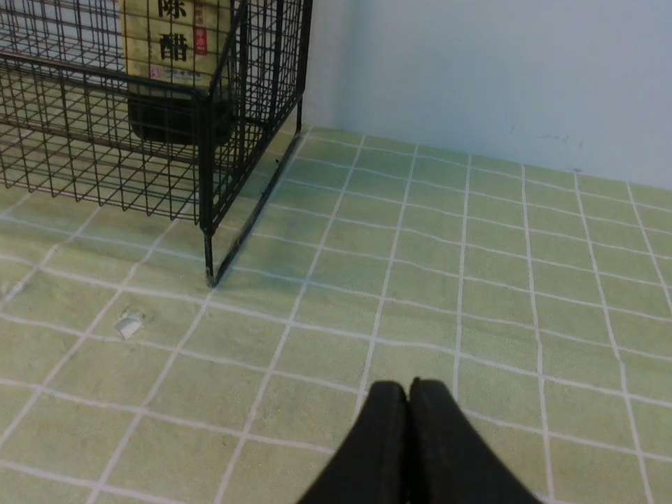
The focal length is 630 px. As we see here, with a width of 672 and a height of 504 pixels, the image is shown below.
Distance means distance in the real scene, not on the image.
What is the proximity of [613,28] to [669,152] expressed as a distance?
0.131 metres

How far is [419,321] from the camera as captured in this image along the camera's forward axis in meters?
0.387

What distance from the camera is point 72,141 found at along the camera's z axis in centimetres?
51.7

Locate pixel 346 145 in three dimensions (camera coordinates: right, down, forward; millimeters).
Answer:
(10, -95, 571)

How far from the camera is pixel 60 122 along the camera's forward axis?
538 mm

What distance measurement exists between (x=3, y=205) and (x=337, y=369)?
25.4 cm

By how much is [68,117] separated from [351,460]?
52.3 centimetres

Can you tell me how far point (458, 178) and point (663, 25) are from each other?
202mm

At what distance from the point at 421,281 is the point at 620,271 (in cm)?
16.0

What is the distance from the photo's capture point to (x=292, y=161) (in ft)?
1.763

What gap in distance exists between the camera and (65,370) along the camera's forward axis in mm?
328

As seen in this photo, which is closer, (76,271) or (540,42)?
(76,271)

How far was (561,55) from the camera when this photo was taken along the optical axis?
20.61 inches

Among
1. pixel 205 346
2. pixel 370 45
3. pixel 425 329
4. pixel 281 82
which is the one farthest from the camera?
pixel 370 45

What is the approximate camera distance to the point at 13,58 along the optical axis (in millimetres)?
327

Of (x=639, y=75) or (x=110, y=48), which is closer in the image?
(x=639, y=75)

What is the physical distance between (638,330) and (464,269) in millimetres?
121

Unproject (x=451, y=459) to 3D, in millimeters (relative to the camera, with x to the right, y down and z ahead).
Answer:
(15, 28, 84)

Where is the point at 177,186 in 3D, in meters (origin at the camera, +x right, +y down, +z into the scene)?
(-0.117, -0.048, 0.483)

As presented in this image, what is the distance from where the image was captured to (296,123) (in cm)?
58.3

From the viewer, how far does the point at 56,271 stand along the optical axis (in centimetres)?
38.9

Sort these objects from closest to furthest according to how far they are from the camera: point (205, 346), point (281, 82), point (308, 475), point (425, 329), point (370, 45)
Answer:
1. point (308, 475)
2. point (205, 346)
3. point (425, 329)
4. point (281, 82)
5. point (370, 45)

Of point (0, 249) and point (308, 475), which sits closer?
point (308, 475)
